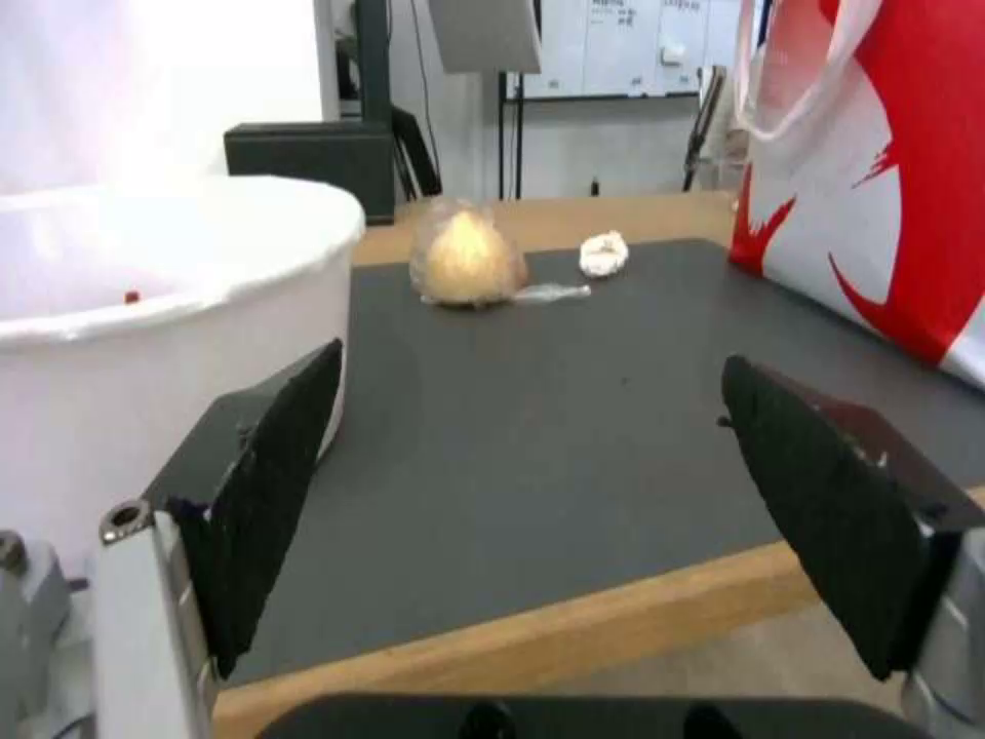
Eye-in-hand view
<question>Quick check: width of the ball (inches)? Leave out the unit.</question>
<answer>3.7</answer>
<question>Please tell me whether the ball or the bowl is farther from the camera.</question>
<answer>ball</answer>
